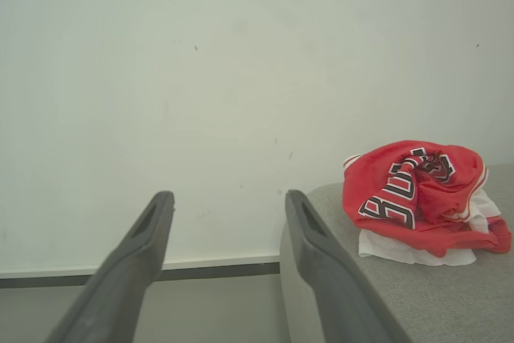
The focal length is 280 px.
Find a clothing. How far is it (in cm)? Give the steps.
Location: (414, 200)
Endpoints: (426, 142), (426, 250)
Size in the image = 250 − 142 = 108 px
Real size ≈ 11.2 cm
Depth = focal length × real size / size in the image = 280 × 11.2 / 108 = 29.0 cm
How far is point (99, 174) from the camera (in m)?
0.681
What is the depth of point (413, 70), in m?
0.559
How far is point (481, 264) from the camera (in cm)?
28.7
